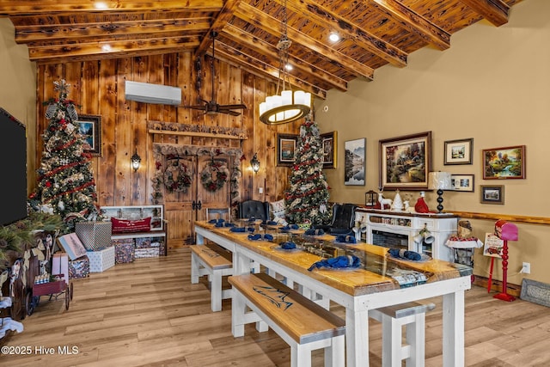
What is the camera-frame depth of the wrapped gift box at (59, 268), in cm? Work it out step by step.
Edge pixels: (65, 253), (65, 283)
Physical size across the line of sight: about 38.0 cm
Size in the image = 283 - 253 = 30 px
Focal length: about 330 px
Depth = focal length * physical size / size in the image = 330 * 38.0 / 30 = 418.0 cm
